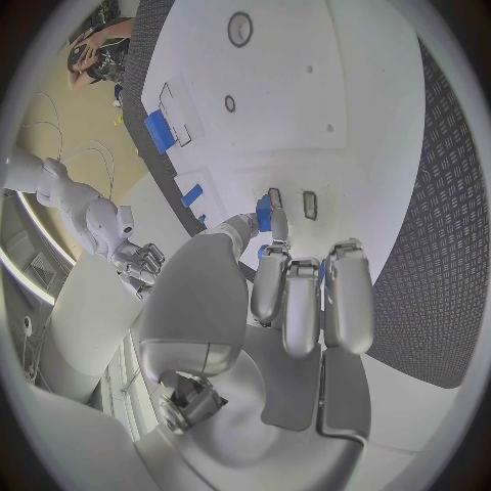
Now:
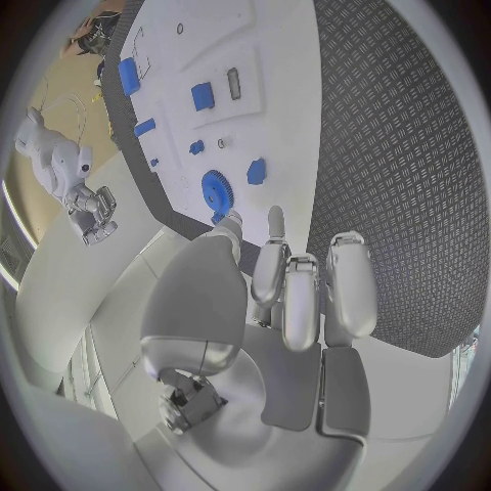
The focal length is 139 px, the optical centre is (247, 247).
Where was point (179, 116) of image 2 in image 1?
[232, 192]
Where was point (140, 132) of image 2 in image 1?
[189, 202]
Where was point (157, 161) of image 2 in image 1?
[204, 216]
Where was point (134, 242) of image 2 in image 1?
[170, 254]
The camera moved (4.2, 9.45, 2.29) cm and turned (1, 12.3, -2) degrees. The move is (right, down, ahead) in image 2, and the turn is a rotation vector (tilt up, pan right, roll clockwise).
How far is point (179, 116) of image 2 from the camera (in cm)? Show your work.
Match in image 1: (232, 192)
Lens distortion: too large to triangulate
Estimated depth ≈ 15.3 cm
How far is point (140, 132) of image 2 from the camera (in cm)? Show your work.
Match in image 1: (189, 202)
Lens distortion: too large to triangulate
Estimated depth ≈ 16.0 cm
